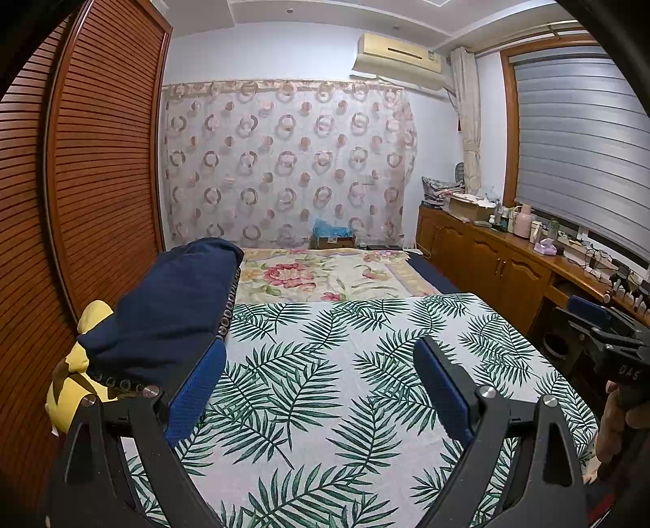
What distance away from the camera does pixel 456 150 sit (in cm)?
204.7

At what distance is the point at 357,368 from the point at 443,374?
262 millimetres

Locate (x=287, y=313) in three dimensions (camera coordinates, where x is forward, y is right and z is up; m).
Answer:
(0.447, -0.057, -0.071)

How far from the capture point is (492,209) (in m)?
1.536

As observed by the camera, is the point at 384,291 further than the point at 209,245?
Yes

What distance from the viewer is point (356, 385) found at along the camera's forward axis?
298 mm

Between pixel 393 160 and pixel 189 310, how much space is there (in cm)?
215.1

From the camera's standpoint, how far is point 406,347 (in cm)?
36.7

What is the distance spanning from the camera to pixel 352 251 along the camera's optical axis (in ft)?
5.041

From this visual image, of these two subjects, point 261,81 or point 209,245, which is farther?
point 261,81

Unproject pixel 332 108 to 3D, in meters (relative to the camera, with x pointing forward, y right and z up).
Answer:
(1.765, 0.109, 1.369)

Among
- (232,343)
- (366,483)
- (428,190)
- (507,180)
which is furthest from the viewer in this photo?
(428,190)

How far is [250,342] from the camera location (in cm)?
36.4

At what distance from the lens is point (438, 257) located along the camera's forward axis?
78.14 inches

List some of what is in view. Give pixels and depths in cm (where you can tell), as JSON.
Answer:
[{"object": "patterned curtain", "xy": [284, 162], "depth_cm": 189.7}, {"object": "palm-leaf printed cloth", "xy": [333, 365], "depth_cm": 33.1}, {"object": "slatted wooden wardrobe", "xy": [89, 171]}, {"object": "floral bedspread", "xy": [325, 276], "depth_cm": 121.6}, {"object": "wooden cabinet", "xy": [487, 252], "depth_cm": 139.9}, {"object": "folded navy garment", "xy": [162, 312], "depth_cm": 26.0}]

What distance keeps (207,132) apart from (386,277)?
1.768 meters

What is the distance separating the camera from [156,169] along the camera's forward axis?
3.211ft

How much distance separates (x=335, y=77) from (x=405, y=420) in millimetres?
2301
